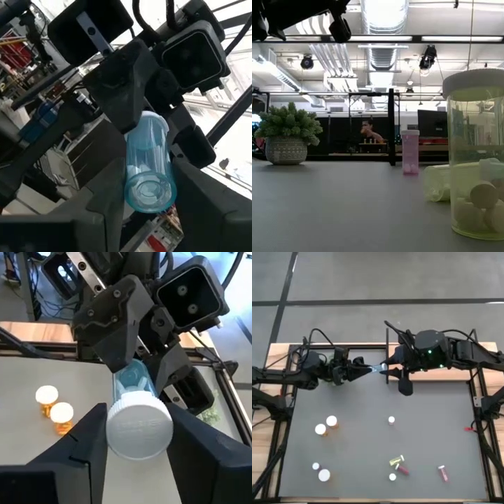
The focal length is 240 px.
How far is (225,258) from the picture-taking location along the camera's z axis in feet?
11.909

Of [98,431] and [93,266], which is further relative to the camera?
[93,266]

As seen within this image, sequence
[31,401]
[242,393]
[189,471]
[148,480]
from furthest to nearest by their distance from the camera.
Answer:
1. [242,393]
2. [31,401]
3. [148,480]
4. [189,471]

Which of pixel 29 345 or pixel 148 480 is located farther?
pixel 29 345

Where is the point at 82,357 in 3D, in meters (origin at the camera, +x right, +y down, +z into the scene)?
(-0.119, -0.056, 0.647)

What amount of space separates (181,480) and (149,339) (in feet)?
0.464

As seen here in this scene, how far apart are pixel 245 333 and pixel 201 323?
2.429 m

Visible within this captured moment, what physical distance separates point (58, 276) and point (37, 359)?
500 millimetres

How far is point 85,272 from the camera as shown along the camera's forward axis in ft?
0.583

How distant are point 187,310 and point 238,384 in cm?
183.8

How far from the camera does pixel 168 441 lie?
0.301ft

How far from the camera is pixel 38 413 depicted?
54.0 cm

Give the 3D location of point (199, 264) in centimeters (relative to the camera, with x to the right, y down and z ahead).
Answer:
(5.9, -9.0, 18.8)

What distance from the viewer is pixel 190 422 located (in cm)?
8.3

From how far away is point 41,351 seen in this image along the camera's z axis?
64.1 cm

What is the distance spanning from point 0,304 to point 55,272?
235.4 cm

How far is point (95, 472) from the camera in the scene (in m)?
0.071

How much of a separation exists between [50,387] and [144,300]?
39.2 cm

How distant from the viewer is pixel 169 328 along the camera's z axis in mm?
206

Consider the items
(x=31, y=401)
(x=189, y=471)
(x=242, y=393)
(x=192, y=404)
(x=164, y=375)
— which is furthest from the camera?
(x=242, y=393)

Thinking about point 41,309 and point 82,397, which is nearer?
point 82,397

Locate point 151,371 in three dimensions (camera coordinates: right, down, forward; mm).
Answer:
(17, -5, 165)

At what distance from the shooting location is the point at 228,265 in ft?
11.244
